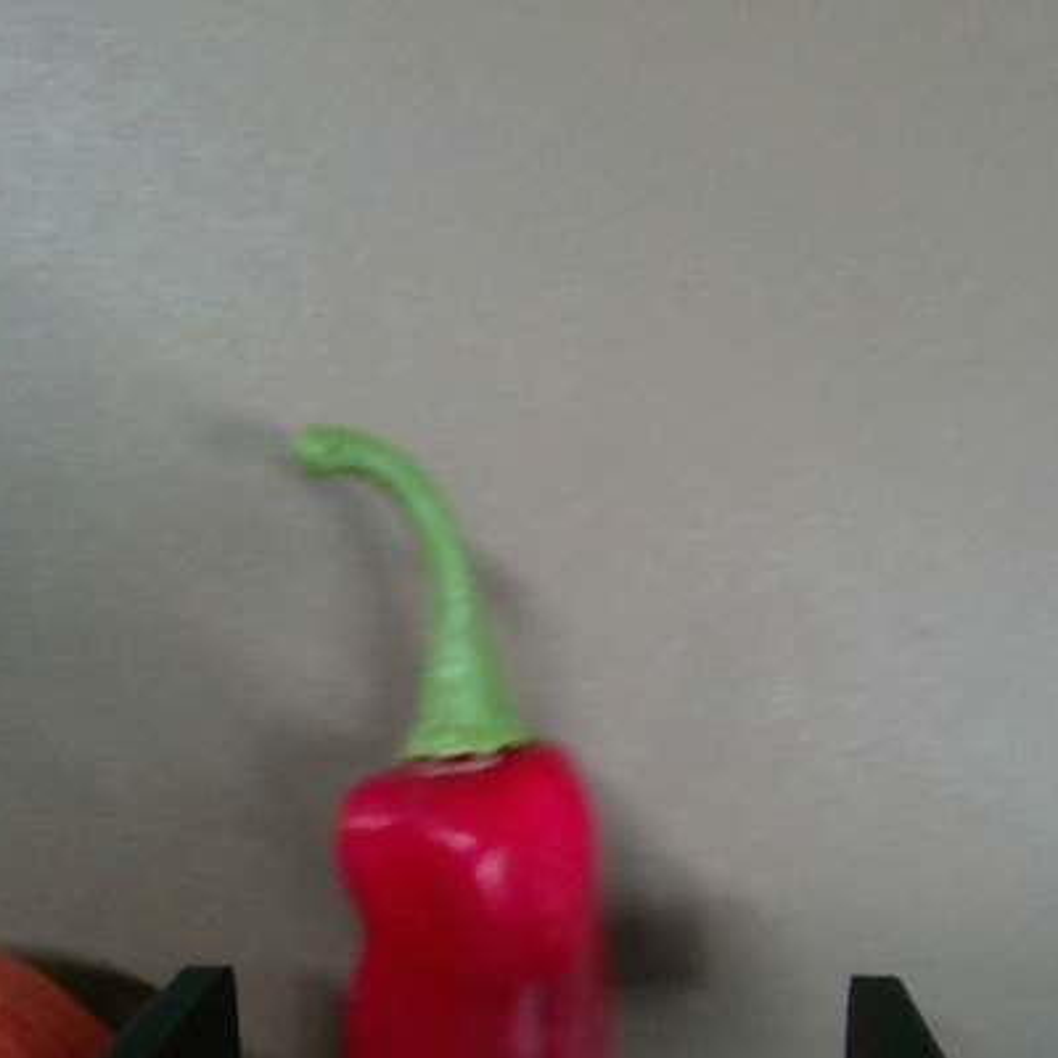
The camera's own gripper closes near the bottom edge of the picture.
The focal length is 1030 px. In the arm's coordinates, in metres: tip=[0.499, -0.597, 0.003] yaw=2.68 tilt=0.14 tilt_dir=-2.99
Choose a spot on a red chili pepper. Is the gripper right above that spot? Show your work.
Red chili pepper: pixel (477, 1011)
Going straight down, the gripper lands at: (547, 1033)
Error right in the image: about -0.011 m
Error up in the image: about 0.017 m
Image right, in the arm's axes = (cos(yaw), sin(yaw)) = (cos(2.68), sin(2.68)) = (-0.895, 0.445)
Image up, in the arm's axes = (-sin(yaw), cos(yaw)) = (-0.445, -0.895)
Move = error right * image right + error up * image up = -0.011 * (-0.895, 0.445) + 0.017 * (-0.445, -0.895) = (0.002, -0.020) m
Goal = tip + move = (0.499, -0.597) + (0.002, -0.020) = (0.501, -0.617) m
Length of the move = sqrt(0.002^2 + (-0.020)^2) = 0.02010 m
Lined up (within 0.02 m)? 0.02010 >= 0.02, so no
